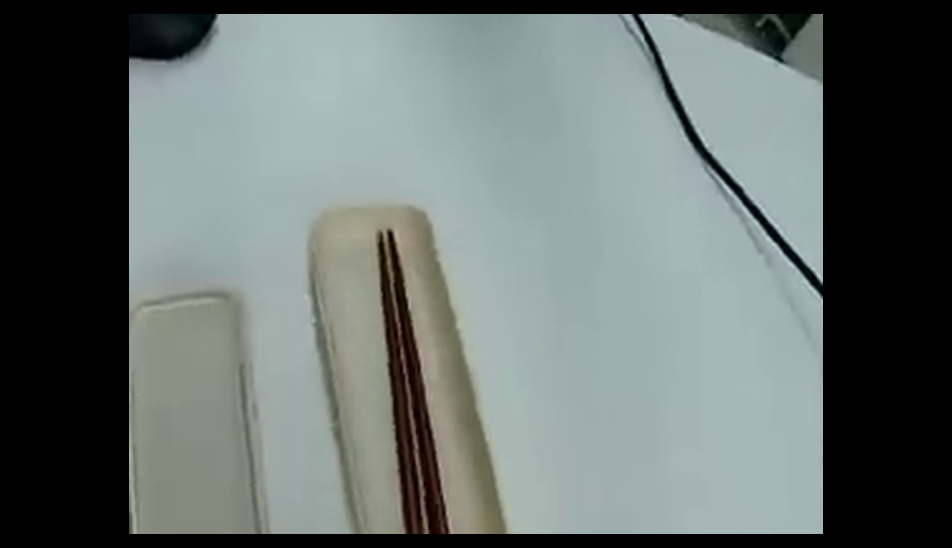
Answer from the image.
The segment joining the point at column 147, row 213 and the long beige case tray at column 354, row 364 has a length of 0.126 m.
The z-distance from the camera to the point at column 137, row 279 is 0.200 m.
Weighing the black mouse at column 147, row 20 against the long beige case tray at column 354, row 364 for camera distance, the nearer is the long beige case tray.
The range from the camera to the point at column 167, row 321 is 0.194 m.
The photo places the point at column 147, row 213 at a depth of 0.218 m.
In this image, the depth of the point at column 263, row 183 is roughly 0.245 m.
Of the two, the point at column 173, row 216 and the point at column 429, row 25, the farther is the point at column 429, row 25.
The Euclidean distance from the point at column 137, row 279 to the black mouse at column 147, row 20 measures 0.190 m.
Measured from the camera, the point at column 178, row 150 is 0.242 m away.
